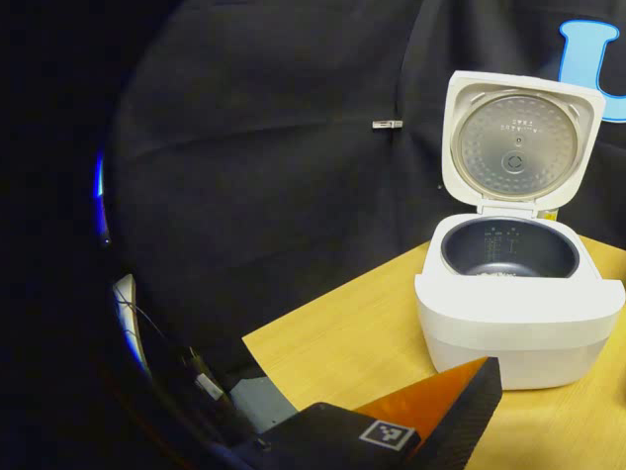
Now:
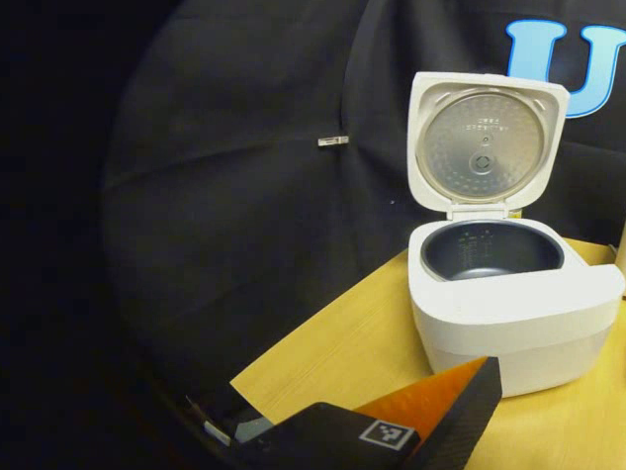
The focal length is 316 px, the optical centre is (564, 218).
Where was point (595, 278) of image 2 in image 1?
[600, 292]
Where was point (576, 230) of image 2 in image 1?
[612, 235]
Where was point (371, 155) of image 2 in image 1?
[423, 141]
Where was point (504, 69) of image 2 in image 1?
[555, 69]
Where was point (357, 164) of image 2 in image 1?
[409, 149]
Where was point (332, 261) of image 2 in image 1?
[374, 238]
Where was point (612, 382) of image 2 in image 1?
[607, 392]
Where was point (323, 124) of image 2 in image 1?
[379, 107]
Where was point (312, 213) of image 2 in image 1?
[359, 191]
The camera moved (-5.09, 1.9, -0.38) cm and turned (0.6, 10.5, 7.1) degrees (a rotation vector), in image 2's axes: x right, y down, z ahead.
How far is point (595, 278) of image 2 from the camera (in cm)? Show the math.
Same point in image 1: (600, 292)
Lens distortion: too large to triangulate
Depth ≈ 32.0 cm
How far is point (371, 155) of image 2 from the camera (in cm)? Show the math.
Same point in image 1: (423, 141)
Lens distortion: too large to triangulate
Depth ≈ 81.2 cm
